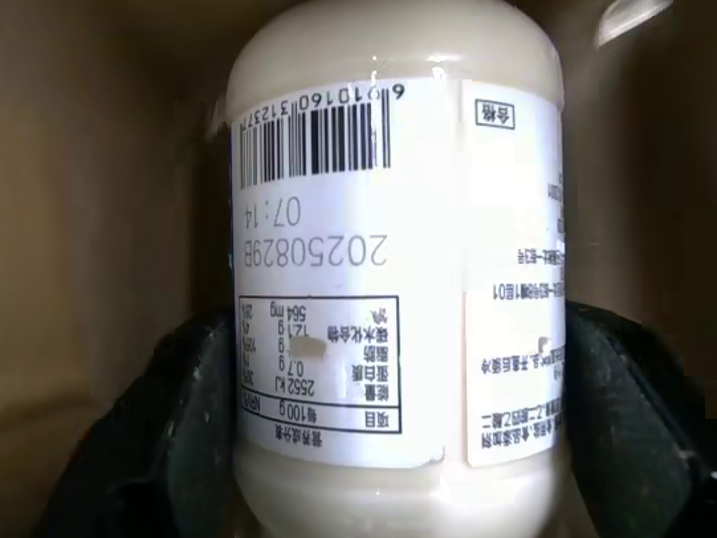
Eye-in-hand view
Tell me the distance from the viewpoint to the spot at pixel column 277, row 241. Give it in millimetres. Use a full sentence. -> The camera sees the spot at pixel column 277, row 241 at a depth of 76 millimeters.
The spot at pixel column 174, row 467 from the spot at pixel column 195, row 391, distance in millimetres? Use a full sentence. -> The actual distance between the spot at pixel column 174, row 467 and the spot at pixel column 195, row 391 is close to 12 millimeters.
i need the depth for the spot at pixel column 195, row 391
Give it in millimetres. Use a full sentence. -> The image puts the spot at pixel column 195, row 391 at a depth of 71 millimeters.
